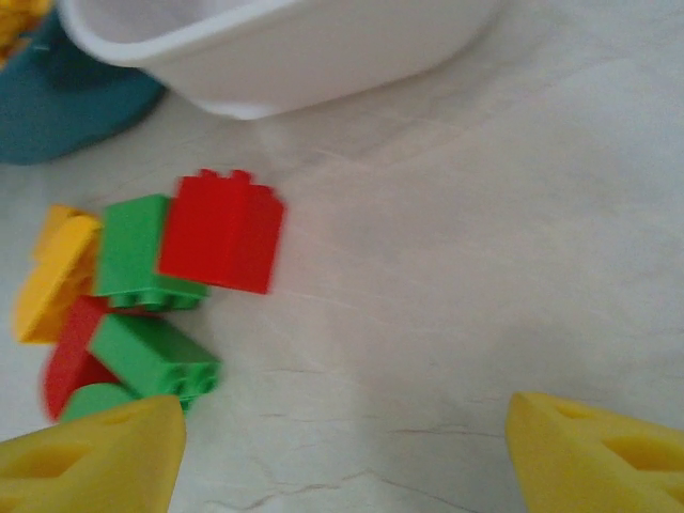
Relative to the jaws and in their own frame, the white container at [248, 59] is 30 millimetres to the left, 70 millimetres up and 81 millimetres forward.
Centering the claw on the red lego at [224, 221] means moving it 41 millimetres to the left and 19 millimetres up.
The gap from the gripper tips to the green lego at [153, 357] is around 86 millimetres.
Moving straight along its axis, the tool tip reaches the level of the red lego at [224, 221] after 70 millimetres.
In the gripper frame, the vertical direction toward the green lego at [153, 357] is down.
